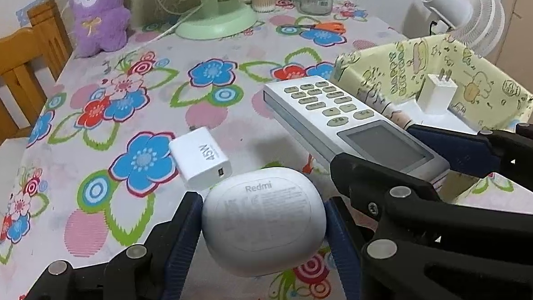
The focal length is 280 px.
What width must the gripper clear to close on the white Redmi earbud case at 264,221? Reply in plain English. I'd estimate 50 mm.
